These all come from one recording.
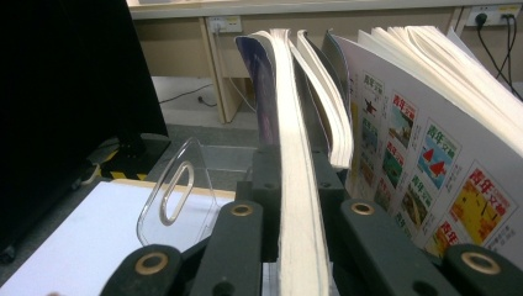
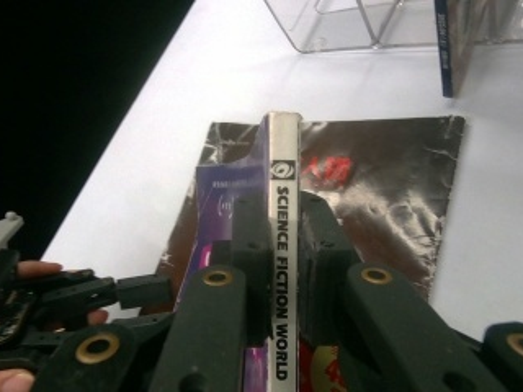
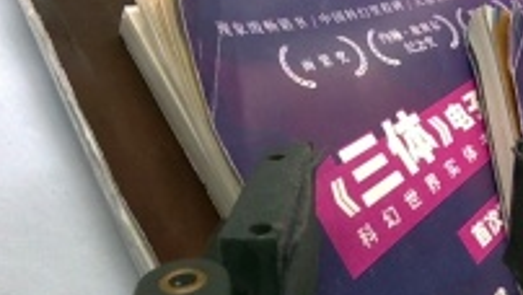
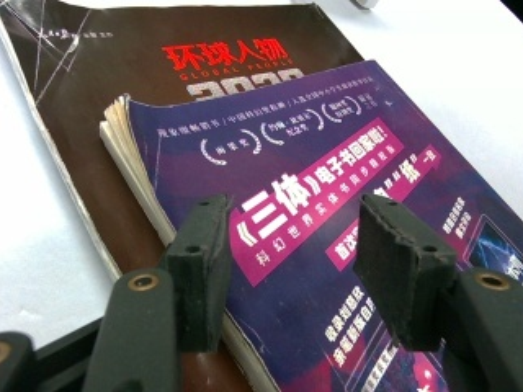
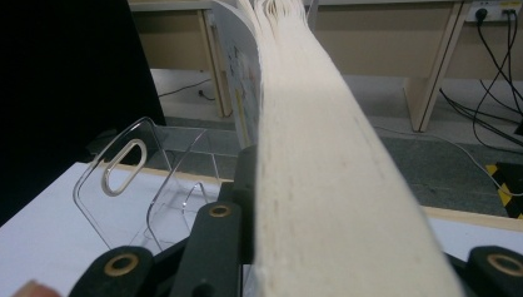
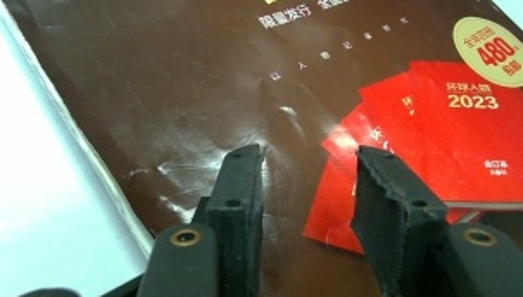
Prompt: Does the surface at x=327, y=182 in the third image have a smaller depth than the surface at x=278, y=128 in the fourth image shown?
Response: yes

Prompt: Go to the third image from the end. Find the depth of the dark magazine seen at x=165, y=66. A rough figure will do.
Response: 0.2 meters

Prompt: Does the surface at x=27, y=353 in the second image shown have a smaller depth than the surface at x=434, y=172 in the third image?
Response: no

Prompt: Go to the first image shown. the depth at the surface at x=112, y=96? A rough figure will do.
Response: 1.4 meters

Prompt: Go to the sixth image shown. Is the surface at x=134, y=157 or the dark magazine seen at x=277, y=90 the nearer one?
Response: the surface at x=134, y=157

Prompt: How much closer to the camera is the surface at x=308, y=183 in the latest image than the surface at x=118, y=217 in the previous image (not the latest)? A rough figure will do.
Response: 0.2 meters

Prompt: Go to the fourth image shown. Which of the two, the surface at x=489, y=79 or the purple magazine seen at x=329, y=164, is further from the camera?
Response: the surface at x=489, y=79

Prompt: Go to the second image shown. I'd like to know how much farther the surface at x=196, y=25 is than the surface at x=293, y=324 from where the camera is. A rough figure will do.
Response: 0.4 meters

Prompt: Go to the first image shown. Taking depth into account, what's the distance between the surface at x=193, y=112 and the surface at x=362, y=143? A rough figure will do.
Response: 1.8 meters

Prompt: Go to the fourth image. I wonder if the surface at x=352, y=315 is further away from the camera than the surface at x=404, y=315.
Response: yes

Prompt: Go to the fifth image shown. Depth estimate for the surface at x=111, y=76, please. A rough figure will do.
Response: 1.4 meters

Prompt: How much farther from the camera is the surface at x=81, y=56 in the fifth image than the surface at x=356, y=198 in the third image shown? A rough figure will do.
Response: 1.1 meters

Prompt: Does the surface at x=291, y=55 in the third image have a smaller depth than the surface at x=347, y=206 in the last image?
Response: no

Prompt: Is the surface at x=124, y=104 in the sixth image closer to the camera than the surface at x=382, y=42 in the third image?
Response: yes

